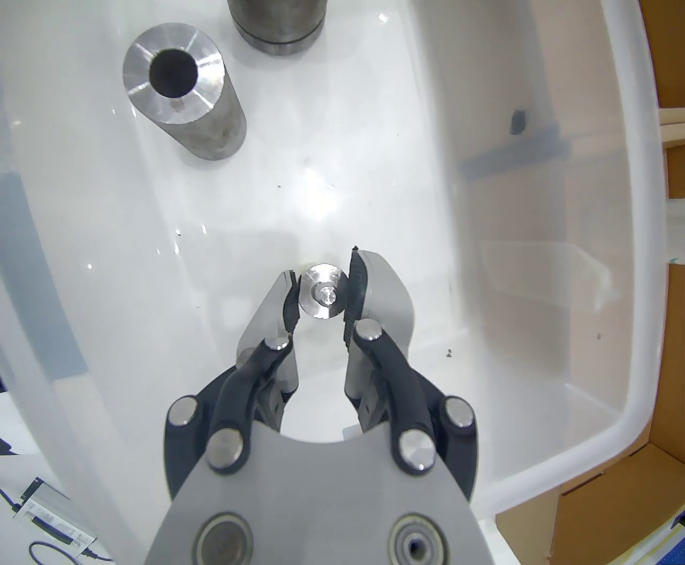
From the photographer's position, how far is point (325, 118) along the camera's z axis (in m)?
0.15

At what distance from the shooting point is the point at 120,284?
0.15 meters

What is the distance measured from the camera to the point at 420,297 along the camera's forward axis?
173 millimetres

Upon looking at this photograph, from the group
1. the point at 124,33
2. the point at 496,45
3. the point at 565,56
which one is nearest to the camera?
the point at 565,56

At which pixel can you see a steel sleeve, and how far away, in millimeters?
[182, 100], 94 millimeters

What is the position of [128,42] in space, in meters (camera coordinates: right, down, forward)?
(-0.112, -0.124, 0.127)

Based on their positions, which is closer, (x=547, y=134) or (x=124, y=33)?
(x=547, y=134)

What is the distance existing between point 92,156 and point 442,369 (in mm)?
257

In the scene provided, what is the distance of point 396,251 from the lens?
0.544 feet

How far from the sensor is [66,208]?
0.446 feet

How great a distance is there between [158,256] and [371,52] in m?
0.17

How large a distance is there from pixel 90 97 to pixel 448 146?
202 mm

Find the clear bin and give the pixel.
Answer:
[614, 257]

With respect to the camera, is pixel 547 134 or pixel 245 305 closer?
pixel 547 134

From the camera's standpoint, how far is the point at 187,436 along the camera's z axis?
6.2 centimetres

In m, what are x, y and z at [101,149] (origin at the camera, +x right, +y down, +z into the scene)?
(-0.125, -0.065, 0.132)

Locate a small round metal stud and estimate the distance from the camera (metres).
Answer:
(322, 300), 0.123 metres

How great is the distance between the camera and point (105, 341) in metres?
0.15

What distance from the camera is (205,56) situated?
0.301 feet

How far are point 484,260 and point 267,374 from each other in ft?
0.45

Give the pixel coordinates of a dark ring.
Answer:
(279,24)
